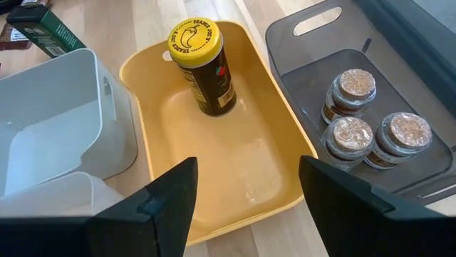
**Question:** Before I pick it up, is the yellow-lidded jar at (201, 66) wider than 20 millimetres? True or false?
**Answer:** True.

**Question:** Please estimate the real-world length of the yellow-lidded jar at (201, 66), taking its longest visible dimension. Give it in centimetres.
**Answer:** Roughly 11.2 centimetres.

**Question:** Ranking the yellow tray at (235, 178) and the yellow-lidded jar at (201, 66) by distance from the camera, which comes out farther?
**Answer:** The yellow tray.

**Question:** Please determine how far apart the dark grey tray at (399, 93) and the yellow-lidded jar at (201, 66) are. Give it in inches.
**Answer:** Roughly 9.1 inches.

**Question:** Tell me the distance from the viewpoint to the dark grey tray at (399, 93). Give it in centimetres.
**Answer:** Roughly 26.6 centimetres.

